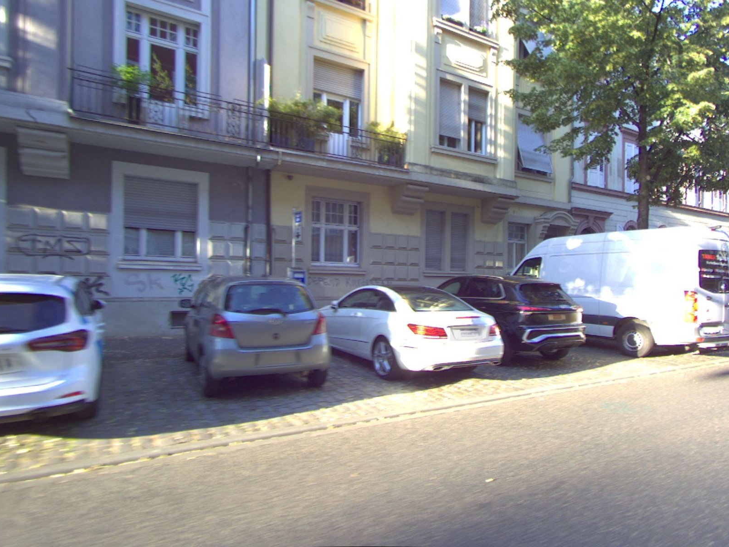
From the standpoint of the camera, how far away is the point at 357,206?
13.5 meters

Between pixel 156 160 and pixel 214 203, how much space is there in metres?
1.61

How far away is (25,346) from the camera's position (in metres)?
3.86

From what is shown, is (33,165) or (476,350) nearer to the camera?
(476,350)

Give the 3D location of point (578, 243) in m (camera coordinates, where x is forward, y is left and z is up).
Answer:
(10.59, -5.09, 0.69)

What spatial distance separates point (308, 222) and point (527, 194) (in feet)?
29.1

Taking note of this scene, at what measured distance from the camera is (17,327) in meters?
3.83

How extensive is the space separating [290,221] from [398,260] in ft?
12.2

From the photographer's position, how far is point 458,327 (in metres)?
6.45

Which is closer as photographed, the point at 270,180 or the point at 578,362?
the point at 578,362

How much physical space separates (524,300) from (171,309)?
26.3ft

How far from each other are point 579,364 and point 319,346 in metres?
4.99

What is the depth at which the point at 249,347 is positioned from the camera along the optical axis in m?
5.55

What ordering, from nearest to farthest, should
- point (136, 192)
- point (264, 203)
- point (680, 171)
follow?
point (136, 192) → point (264, 203) → point (680, 171)

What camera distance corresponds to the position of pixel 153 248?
35.8 ft

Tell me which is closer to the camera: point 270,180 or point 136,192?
point 136,192

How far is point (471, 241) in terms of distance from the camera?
15.5m

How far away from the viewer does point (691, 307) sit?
841 centimetres

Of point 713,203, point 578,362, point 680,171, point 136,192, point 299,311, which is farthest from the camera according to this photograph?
point 713,203

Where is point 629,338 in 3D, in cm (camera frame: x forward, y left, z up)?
(937, -560, -130)

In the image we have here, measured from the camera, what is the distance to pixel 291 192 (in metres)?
12.3

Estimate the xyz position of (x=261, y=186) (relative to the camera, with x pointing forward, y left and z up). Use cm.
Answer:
(1190, 271, 220)

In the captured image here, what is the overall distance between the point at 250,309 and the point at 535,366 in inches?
203
